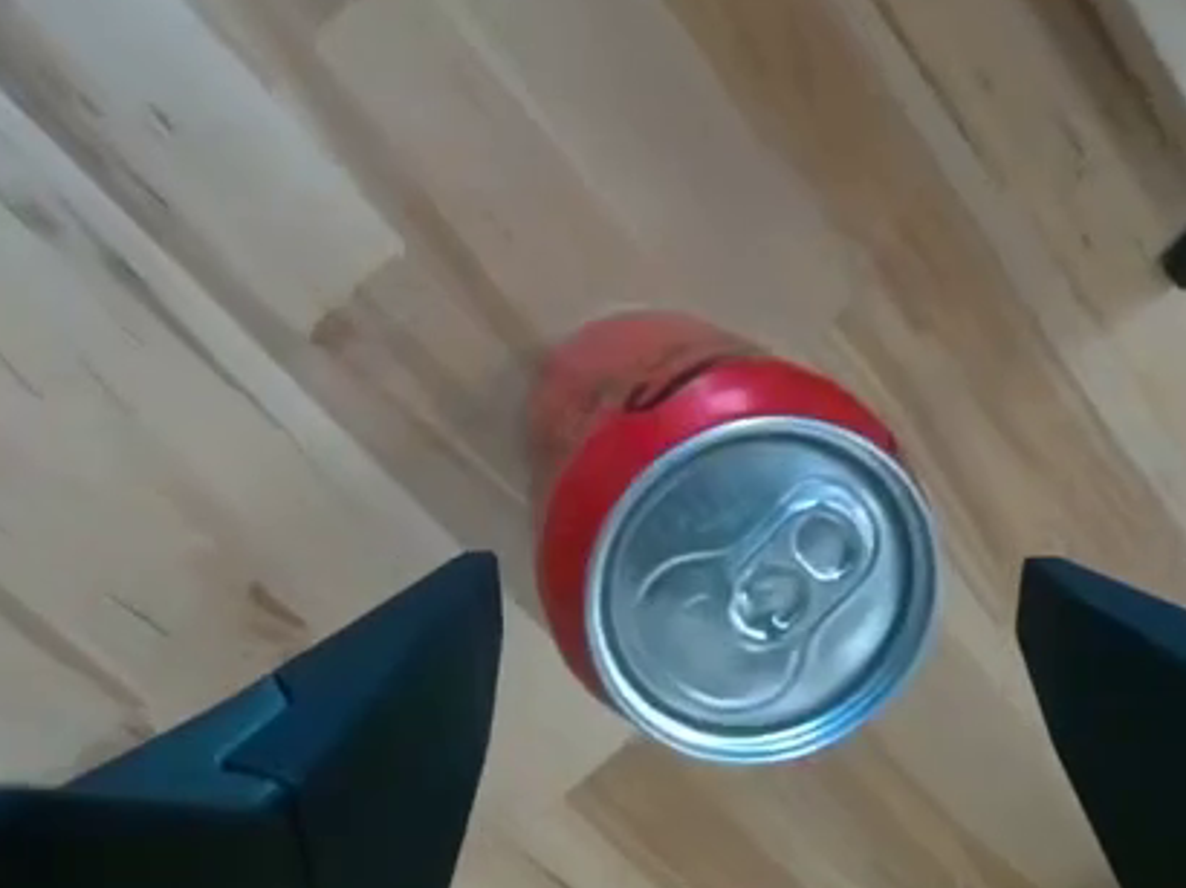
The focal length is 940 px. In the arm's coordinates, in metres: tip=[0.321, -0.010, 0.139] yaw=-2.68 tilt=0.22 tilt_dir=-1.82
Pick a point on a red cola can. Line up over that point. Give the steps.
Red cola can: pixel (736, 562)
Where the gripper would land: (739, 524)
Error right in the picture ~ 0.000 m
Error up in the picture ~ -0.005 m
Picture right, in the arm's axes = (cos(yaw), sin(yaw)) = (cos(-2.68), sin(-2.68)) = (-0.895, -0.445)
Picture up, in the arm's axes = (-sin(yaw), cos(yaw)) = (0.445, -0.895)
Move = error right * picture right + error up * picture up = 0.000 * (-0.895, -0.445) + (-0.005) * (0.445, -0.895) = (-0.002, 0.004) m
Goal = tip + move = (0.321, -0.010) + (-0.002, 0.004) = (0.319, -0.006) m
Length of the move = sqrt((-0.002)**2 + 0.004**2) = 0.004 m
Already lined up (within 0.02 m)? 0.004 < 0.02, so yes
